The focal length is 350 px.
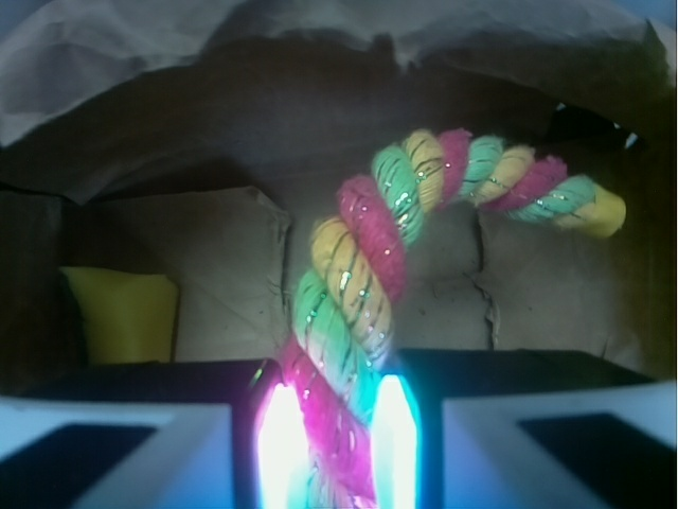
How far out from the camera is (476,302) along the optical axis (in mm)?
175

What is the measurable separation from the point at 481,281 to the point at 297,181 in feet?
0.353

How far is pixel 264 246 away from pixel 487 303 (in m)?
0.118

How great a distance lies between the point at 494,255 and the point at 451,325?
43 millimetres

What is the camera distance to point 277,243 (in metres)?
0.180

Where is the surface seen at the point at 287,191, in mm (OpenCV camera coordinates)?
(-18, -35, 183)

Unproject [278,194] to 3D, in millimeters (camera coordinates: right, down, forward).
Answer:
(-23, -34, 183)

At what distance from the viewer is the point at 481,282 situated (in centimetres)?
17.6

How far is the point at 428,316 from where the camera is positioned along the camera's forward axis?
174mm

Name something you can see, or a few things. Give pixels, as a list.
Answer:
- yellow block (127,313)
- multicolored rope (366,264)

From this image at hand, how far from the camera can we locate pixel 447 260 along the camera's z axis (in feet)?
0.584

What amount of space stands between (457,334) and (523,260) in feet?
0.173

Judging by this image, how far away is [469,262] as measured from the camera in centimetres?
17.8

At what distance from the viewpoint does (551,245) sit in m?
0.178

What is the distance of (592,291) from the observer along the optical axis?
174 mm
